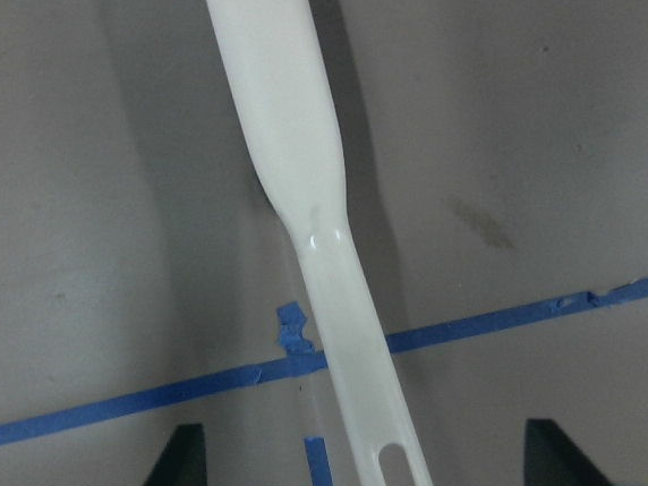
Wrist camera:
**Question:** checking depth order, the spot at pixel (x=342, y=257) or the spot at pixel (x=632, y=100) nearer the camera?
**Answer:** the spot at pixel (x=342, y=257)

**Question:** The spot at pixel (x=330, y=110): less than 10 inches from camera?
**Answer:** yes

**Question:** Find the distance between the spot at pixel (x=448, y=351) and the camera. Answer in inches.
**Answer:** approximately 11 inches

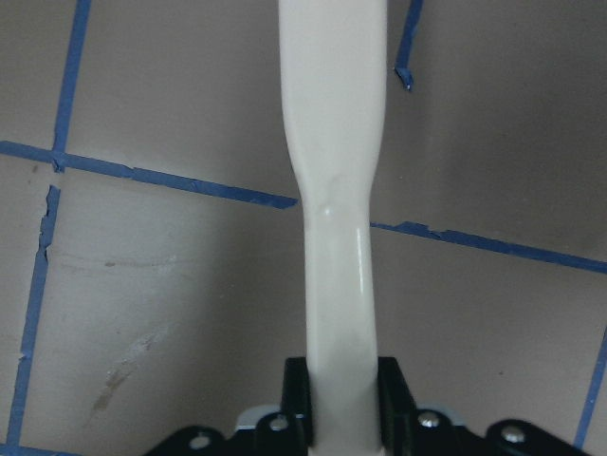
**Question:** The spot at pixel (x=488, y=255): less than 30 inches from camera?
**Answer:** yes

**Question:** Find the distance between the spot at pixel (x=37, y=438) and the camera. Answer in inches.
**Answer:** approximately 14 inches

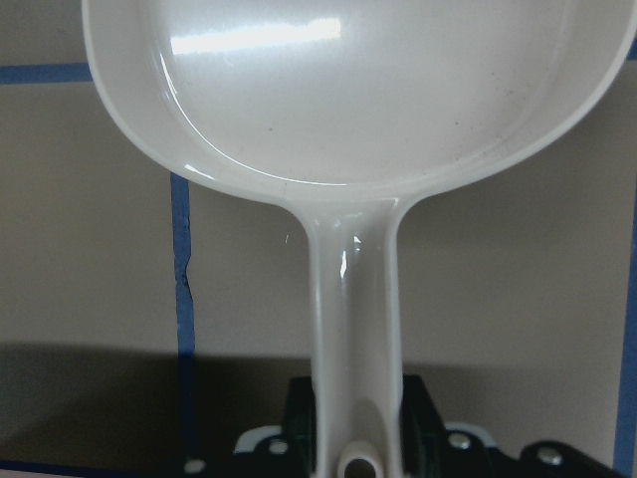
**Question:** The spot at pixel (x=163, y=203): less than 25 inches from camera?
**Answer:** yes

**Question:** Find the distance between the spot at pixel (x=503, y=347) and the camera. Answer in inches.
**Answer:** approximately 10 inches

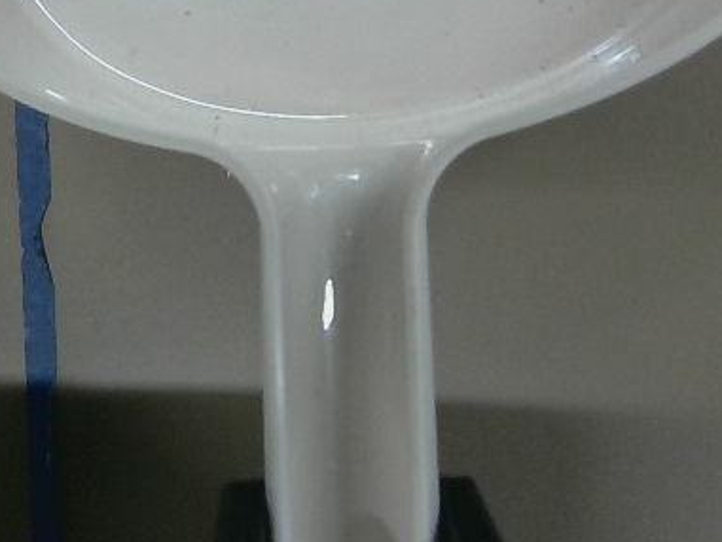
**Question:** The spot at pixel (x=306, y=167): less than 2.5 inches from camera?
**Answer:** no

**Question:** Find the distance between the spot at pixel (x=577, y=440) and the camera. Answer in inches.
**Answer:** approximately 10 inches

